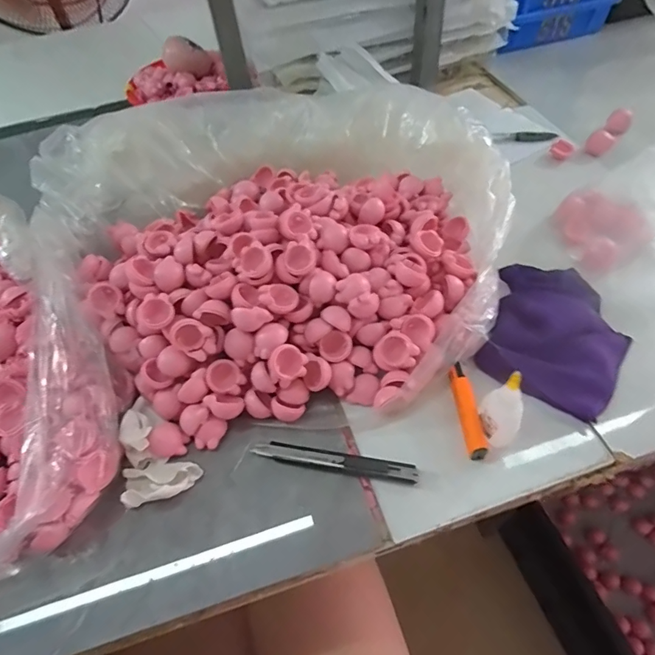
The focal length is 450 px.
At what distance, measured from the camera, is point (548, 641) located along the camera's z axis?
2.838ft

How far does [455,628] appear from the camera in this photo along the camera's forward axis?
94.7 cm

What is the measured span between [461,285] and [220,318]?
0.224 meters

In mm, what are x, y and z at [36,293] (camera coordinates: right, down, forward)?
(-266, -31, 406)

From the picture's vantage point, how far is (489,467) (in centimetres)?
35.3

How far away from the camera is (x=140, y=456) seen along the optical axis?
38.0 cm

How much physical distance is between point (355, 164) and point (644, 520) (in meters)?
0.899

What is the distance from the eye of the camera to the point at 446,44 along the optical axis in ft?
2.233

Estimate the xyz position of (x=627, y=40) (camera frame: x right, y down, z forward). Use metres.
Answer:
(0.541, -0.518, 0.804)

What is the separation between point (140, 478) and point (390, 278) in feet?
0.904

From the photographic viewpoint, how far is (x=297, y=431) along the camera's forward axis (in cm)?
38.9

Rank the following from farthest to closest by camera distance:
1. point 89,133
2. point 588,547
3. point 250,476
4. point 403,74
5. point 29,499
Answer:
point 588,547
point 403,74
point 89,133
point 250,476
point 29,499

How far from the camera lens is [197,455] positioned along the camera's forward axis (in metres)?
0.383

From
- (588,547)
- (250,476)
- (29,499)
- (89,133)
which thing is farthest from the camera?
(588,547)

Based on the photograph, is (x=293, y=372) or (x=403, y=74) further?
(x=403, y=74)

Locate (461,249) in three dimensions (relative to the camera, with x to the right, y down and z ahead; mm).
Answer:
(137, -80, 458)

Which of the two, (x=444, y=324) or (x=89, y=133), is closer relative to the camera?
(x=444, y=324)

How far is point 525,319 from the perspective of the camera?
1.323 feet

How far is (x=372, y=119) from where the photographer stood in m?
0.516

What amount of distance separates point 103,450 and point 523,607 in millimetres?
939

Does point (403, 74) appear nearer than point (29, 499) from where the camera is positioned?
No

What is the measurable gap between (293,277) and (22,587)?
31.7cm

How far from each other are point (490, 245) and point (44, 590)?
0.475 meters
